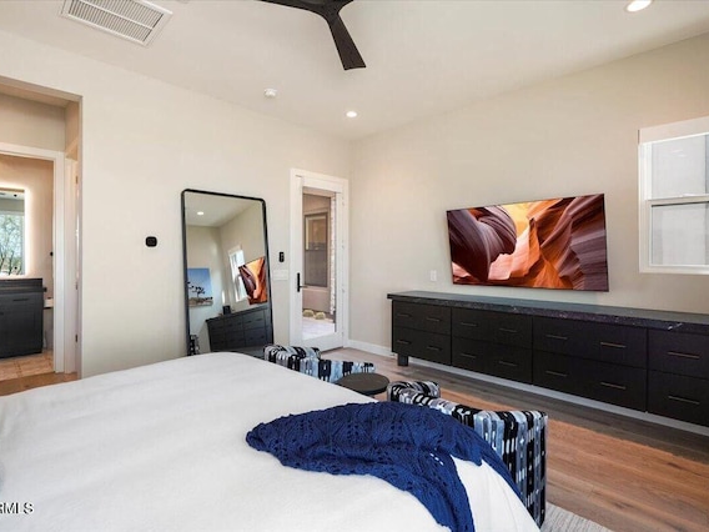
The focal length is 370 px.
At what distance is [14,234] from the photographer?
189 inches

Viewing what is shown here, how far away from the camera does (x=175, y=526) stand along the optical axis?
0.85 m

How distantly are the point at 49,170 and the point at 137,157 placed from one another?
2788mm

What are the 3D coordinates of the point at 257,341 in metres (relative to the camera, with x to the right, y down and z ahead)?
(-1.07, 0.83, 4.00)

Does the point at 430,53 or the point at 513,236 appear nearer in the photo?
the point at 430,53

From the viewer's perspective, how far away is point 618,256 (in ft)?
10.4

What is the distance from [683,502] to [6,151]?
19.5 ft

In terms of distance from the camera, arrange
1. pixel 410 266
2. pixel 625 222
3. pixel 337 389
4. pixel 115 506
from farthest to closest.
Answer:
pixel 410 266
pixel 625 222
pixel 337 389
pixel 115 506

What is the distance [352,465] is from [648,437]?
9.15 ft

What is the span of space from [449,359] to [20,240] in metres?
5.73

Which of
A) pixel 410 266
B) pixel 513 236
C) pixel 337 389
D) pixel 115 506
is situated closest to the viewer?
pixel 115 506

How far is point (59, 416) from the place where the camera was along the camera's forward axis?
142 cm

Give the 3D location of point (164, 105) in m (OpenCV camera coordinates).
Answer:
(-1.79, -1.51, 3.40)

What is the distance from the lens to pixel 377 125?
15.2 ft

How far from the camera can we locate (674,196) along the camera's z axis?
3008 millimetres

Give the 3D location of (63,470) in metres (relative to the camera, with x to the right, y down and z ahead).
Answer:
(-0.87, 0.61, 1.07)

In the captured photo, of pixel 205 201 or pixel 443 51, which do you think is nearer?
pixel 443 51

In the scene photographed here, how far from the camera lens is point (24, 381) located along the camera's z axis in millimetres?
3676

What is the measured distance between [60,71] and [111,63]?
0.39 m

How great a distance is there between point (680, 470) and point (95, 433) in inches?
125

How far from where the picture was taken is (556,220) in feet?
11.2

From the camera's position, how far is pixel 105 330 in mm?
3046

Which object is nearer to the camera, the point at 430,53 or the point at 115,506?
the point at 115,506
